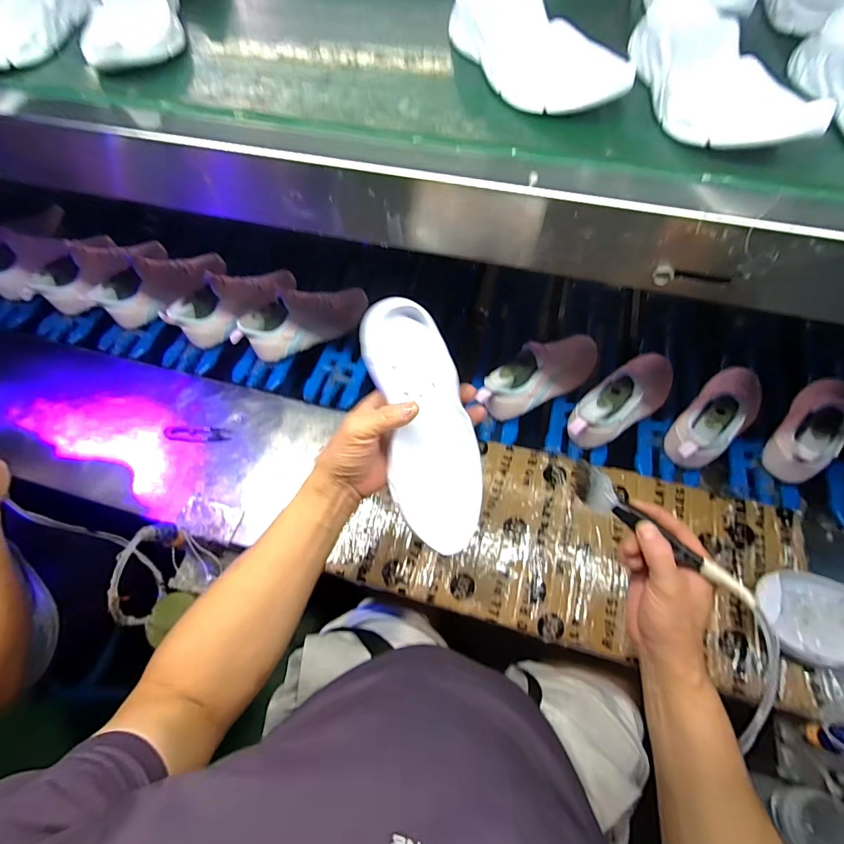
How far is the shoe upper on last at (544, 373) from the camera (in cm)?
68.3
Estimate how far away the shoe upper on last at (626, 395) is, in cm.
65.5
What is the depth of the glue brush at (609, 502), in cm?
39.4
